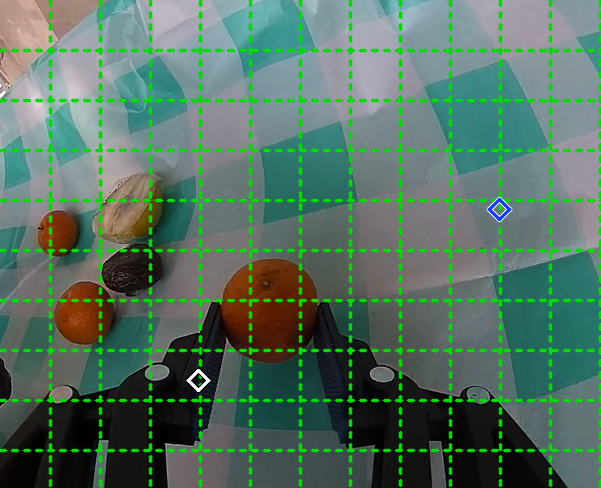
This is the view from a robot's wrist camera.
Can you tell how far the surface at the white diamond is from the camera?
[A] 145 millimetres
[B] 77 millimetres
B
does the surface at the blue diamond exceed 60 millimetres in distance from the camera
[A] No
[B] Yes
B
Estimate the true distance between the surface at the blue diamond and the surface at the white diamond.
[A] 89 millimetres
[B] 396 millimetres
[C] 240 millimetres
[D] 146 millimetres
D
